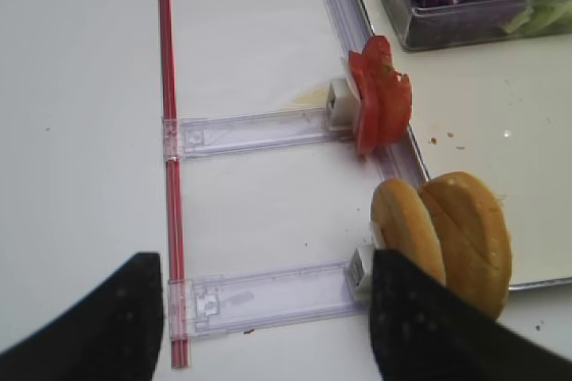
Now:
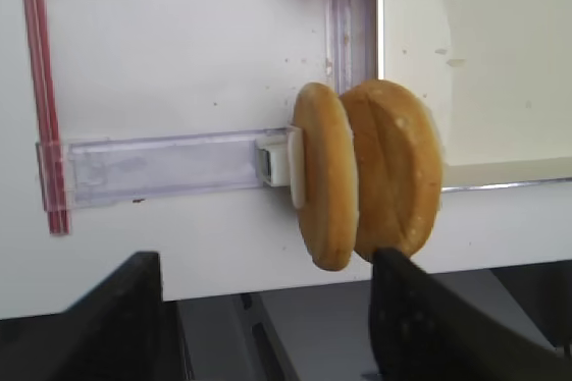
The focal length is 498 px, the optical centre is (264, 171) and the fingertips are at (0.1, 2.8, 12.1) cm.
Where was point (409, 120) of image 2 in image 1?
[458, 177]
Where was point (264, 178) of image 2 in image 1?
[355, 290]
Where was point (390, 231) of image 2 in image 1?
[475, 270]
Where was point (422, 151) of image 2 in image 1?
[475, 190]
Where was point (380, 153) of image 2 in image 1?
[448, 218]
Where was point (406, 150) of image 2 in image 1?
[462, 195]
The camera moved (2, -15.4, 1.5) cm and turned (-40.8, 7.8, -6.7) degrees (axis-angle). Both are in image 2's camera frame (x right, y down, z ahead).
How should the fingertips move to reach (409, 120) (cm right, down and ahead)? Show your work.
Same point in image 1: (458, 177)
Lens distortion: small
Corrected for the turn = (458, 177) rotated by (40.8, -7.8, 6.7) degrees = (444, -208)
Shift in y = -208 − 120 = -328 px
Pixels from centre = -208 − 171 = -379 px
Depth = (focal length × move down − pixels from centre × move ahead) / shift = (498 × (-15.4) − (-379) × 1.5) / (-328) = (-7669.2 − (-568.5)) / (-328) = -7100.7 / (-328) = 21.6 cm
Right of the camera = (x − centre x) × depth / focal length = (409 − 264) × 21.6 / 498 = 6.3 cm
Down from the camera = (y − centre y) × depth / focal length = (120 − 171) × 21.6 / 498 = -2.2 cm
Offset = (right, down, depth) − fingertips = (6.3, -2.2, 21.6) − (0.1, 2.8, 12.1) = (6.2, -5.0, 9.5) cm
Would closing now pinch that exact spot? no
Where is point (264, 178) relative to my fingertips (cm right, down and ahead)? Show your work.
Same point in image 1: (355, 290)
Lens distortion: small
Corrected for the turn = (355, 290) rotated by (40.8, -7.8, 6.7) degrees = (295, -78)
Shift in y = -78 − 178 = -256 px
Pixels from centre = -78 − 171 = -249 px
Depth = (focal length × move down − pixels from centre × move ahead) / shift = (498 × (-15.4) − (-249) × 1.5) / (-256) = (-7669.2 − (-373.5)) / (-256) = -7295.7 / (-256) = 28.5 cm
Right of the camera = (x − centre x) × depth / focal length = (264 − 264) × 28.5 / 498 = 0.0 cm
Down from the camera = (y − centre y) × depth / focal length = (178 − 171) × 28.5 / 498 = 0.4 cm
Offset = (right, down, depth) − fingertips = (0.0, 0.4, 28.5) − (0.1, 2.8, 12.1) = (-0.1, -2.4, 16.4) cm
Would closing now pinch that exact spot? no
